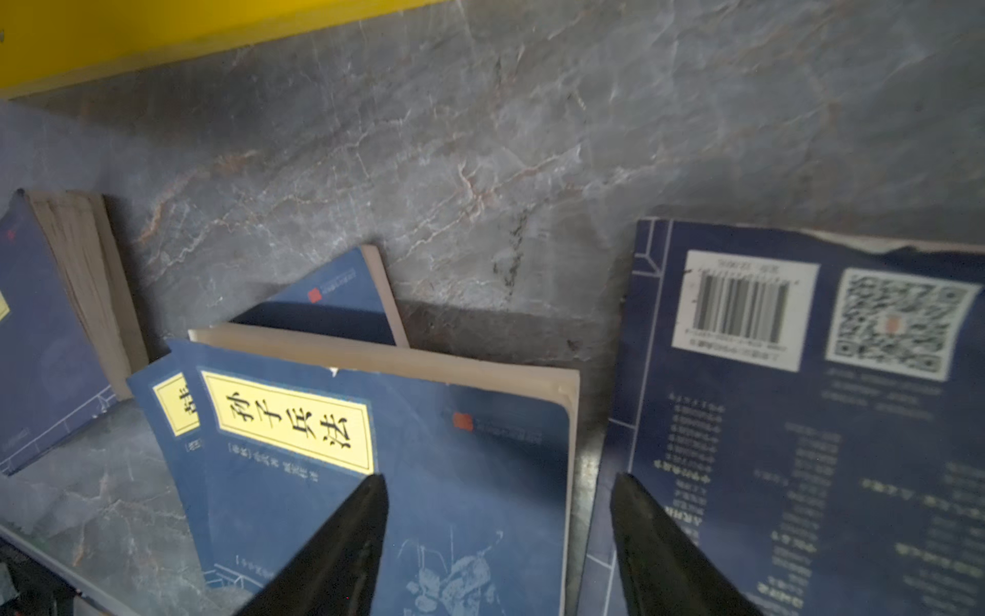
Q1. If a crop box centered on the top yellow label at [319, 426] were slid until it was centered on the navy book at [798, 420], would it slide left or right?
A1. right

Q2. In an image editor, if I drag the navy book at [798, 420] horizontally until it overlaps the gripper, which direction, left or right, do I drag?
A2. left

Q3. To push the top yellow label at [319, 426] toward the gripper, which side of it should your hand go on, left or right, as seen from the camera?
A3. left

